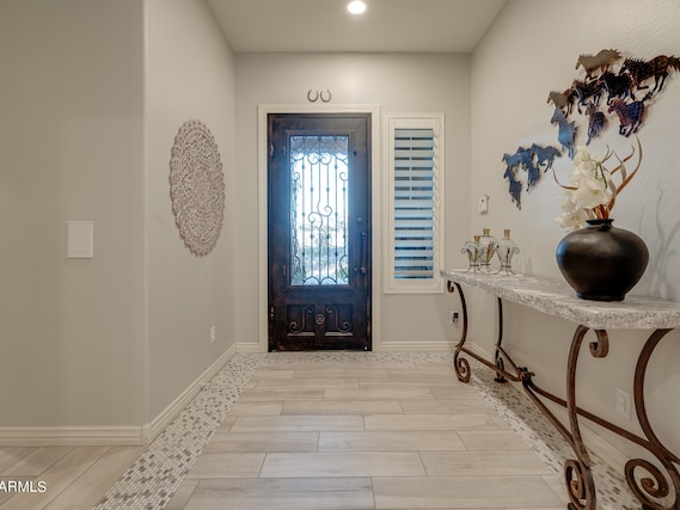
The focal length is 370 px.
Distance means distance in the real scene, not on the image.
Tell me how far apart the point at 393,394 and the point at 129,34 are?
2.64 m

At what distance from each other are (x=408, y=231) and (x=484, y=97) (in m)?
1.35

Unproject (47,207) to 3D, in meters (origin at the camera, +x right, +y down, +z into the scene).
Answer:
(-1.50, -0.25, 1.89)

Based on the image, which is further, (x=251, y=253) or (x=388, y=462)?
(x=251, y=253)

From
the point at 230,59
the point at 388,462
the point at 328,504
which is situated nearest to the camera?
the point at 328,504

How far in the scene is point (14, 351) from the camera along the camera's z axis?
6.22 feet

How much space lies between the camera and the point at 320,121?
3.48 meters

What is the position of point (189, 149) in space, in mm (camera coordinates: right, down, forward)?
(-998, -698, 2435)

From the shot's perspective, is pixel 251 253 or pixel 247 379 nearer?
pixel 247 379

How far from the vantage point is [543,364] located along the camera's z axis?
7.55 ft

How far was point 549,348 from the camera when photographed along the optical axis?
2234 mm

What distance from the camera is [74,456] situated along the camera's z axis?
1.83 m

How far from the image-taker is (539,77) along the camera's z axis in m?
2.34

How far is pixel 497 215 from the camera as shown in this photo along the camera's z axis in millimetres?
2989

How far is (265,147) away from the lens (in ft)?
11.5

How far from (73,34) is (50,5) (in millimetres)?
176

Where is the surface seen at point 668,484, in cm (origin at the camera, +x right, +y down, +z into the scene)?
(128, 89, 142)

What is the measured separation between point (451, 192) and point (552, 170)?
1.35 m

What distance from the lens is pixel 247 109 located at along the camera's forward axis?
11.5 feet

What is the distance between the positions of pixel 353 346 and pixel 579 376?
199 centimetres

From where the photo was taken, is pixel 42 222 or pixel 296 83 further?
pixel 296 83

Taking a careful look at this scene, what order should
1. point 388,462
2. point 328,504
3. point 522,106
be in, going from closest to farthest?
point 328,504 < point 388,462 < point 522,106

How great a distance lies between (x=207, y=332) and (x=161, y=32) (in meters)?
1.99
